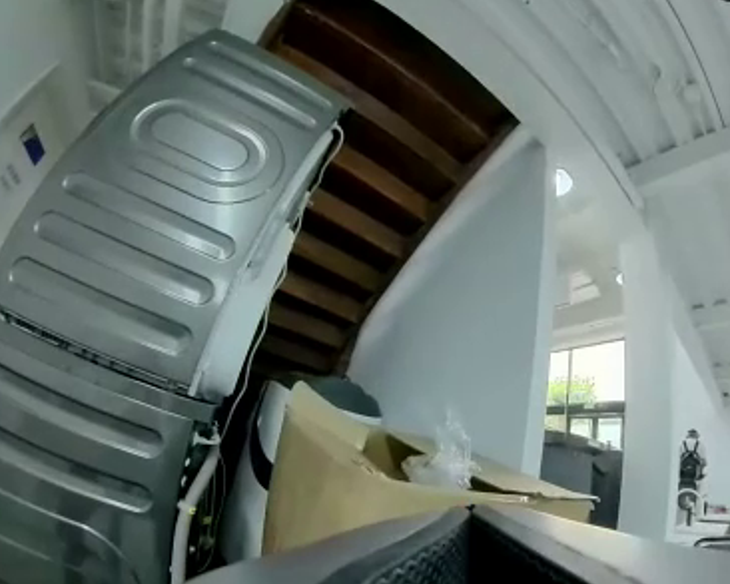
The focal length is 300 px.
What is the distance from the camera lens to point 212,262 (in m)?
0.579

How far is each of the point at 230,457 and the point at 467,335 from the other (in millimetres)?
1151

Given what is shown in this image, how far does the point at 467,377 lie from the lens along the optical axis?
41.49 inches

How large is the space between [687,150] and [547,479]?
1897mm

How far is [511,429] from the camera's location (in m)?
0.750

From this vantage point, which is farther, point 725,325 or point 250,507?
point 725,325

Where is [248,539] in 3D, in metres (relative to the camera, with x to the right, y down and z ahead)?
(-0.483, 0.835, 0.875)

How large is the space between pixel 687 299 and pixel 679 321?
32.1 cm

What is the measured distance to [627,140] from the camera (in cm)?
126.2

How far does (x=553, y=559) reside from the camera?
0.149 feet

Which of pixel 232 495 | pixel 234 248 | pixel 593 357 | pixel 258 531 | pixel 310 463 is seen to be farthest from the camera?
pixel 593 357

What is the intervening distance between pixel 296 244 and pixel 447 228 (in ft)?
3.013

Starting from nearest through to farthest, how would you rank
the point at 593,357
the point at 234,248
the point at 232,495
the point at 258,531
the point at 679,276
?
the point at 234,248, the point at 258,531, the point at 232,495, the point at 679,276, the point at 593,357

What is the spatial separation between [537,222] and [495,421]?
82.9cm

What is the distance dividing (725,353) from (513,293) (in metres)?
4.043

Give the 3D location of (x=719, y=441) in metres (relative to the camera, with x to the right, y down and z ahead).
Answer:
(5.581, 2.146, 2.235)

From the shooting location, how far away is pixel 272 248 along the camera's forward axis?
2.554ft

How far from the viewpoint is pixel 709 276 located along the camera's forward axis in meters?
1.553

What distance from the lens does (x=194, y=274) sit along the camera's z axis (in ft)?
1.833

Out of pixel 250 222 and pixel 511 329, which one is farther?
pixel 511 329

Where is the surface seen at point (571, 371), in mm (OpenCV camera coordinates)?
(2566, 932, 3083)

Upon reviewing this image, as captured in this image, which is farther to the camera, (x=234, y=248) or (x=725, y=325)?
(x=725, y=325)

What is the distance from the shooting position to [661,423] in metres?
0.836
